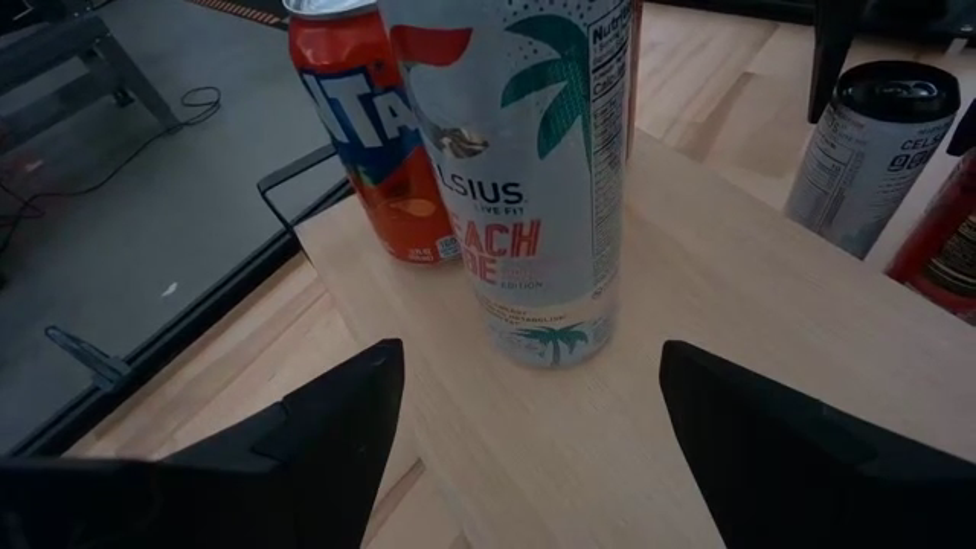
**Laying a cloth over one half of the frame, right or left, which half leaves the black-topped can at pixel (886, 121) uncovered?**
Left

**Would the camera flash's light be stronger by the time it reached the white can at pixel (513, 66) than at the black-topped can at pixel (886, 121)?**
Yes

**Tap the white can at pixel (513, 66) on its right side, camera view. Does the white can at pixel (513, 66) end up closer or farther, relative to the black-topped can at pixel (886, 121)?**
Farther

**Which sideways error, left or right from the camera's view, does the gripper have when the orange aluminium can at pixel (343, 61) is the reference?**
Right

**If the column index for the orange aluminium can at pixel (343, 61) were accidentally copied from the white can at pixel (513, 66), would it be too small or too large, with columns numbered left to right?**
Too large

